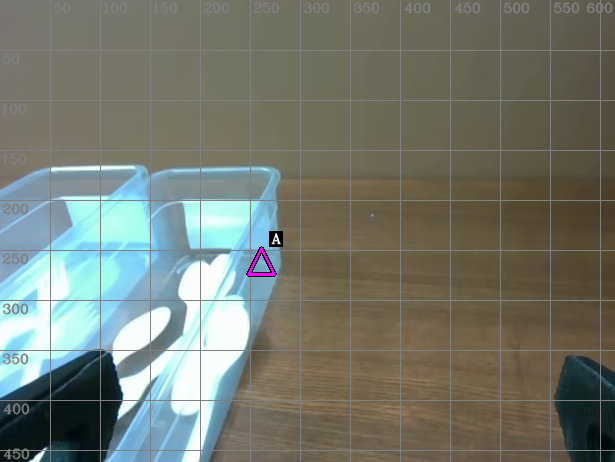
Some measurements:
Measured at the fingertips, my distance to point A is 30 centimeters.
